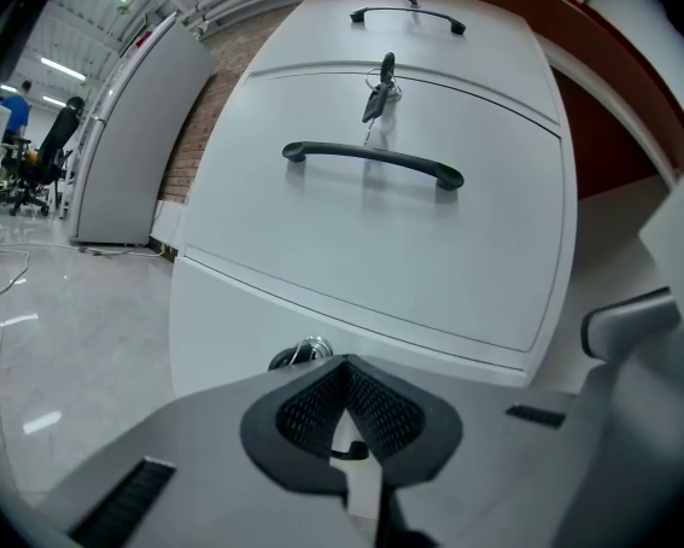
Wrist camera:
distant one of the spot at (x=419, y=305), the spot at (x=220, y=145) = spot at (x=220, y=145)
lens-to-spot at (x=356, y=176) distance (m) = 0.10
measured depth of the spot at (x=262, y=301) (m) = 0.12
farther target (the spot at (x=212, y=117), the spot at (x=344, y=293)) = spot at (x=212, y=117)
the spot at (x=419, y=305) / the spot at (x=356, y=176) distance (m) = 0.09
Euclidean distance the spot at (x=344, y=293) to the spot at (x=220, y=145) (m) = 0.17
